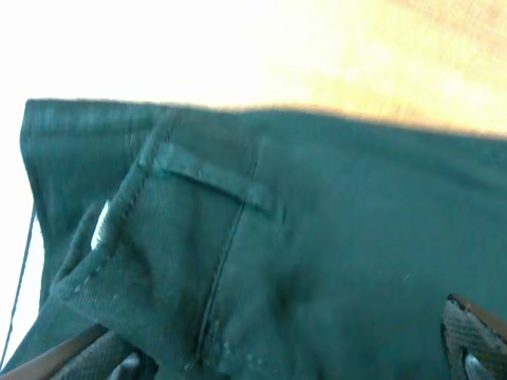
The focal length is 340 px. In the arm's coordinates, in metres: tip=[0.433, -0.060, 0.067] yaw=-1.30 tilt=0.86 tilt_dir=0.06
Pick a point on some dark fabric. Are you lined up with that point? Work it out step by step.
Dark fabric: pixel (299, 227)
Where the gripper would land if lowered straight down: (266, 316)
Gap right in the image: about 0.016 m
Gap up in the image: about 0.046 m
Image right, in the arm's axes = (cos(yaw), sin(yaw)) = (cos(-1.30), sin(-1.30)) = (0.267, -0.964)
Image up, in the arm's axes = (-sin(yaw), cos(yaw)) = (0.964, 0.267)
Move = gap right * image right + gap up * image up = 0.016 * (0.267, -0.964) + 0.046 * (0.964, 0.267) = (0.049, -0.003) m
Goal = tip + move = (0.433, -0.060) + (0.049, -0.003) = (0.482, -0.063) m
Distance to move = sqrt(0.049^2 + (-0.003)^2) = 0.049 m
Lined up (within 0.02 m)? 0.049 >= 0.02, so no
